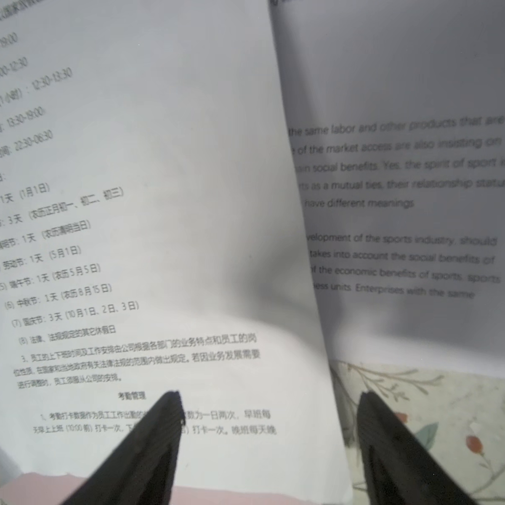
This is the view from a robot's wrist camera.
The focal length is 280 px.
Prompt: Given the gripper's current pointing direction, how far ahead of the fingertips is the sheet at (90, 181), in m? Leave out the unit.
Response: 0.059

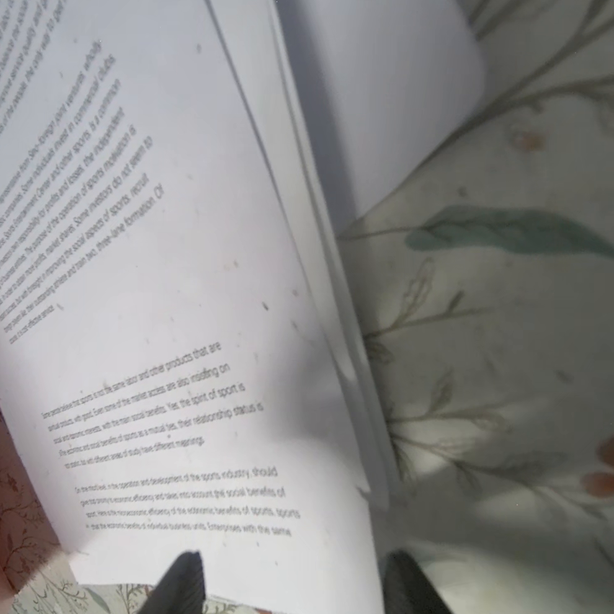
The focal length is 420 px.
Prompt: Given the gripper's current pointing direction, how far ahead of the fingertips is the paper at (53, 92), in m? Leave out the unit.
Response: 0.079

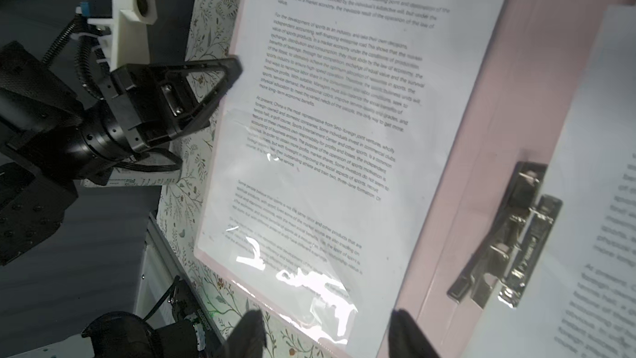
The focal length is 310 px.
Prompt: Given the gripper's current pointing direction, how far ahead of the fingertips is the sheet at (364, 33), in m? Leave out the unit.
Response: 0.204

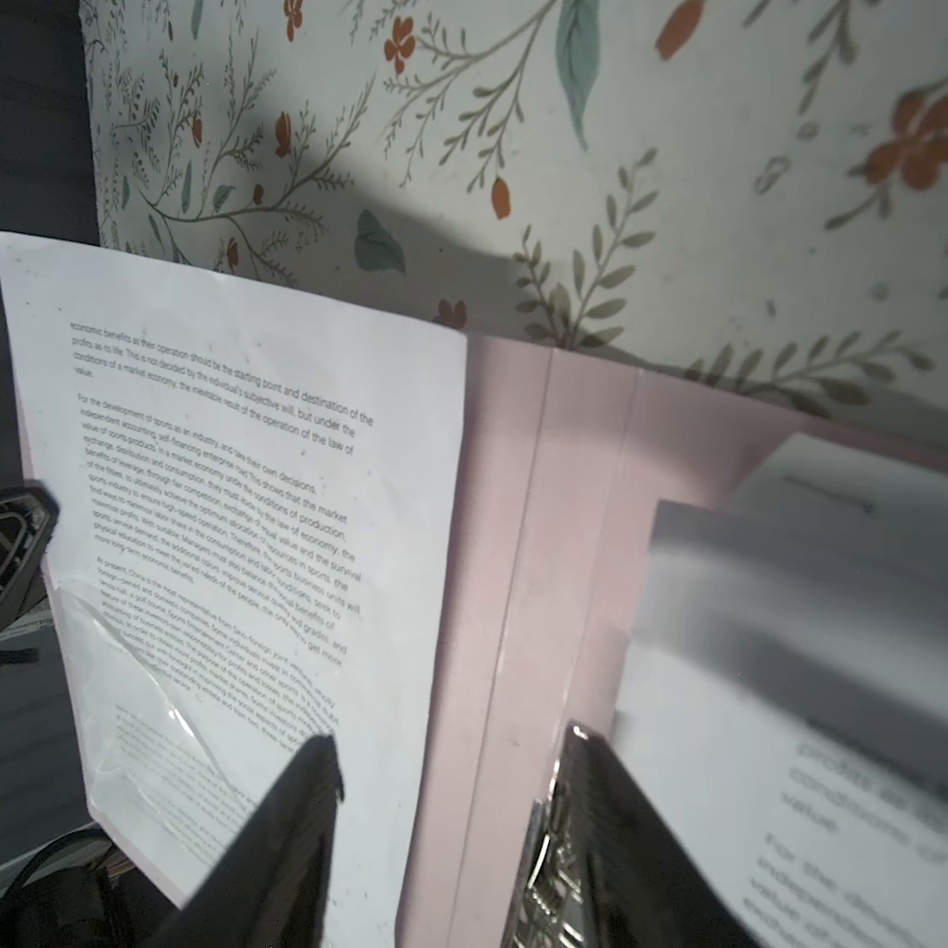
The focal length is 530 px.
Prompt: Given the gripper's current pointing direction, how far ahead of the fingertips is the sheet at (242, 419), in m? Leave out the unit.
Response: 0.109

